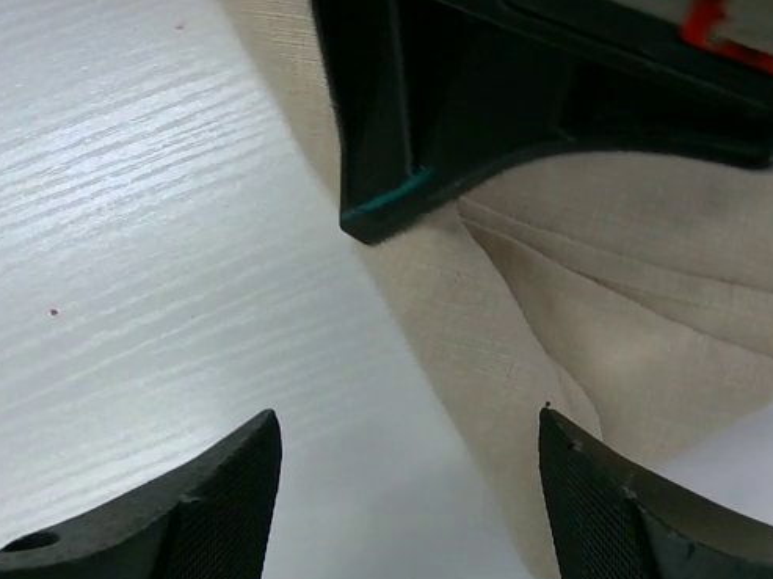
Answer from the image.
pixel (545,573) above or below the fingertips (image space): Below.
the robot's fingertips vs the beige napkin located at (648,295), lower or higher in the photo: Lower.
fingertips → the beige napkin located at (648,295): 11.1 centimetres.
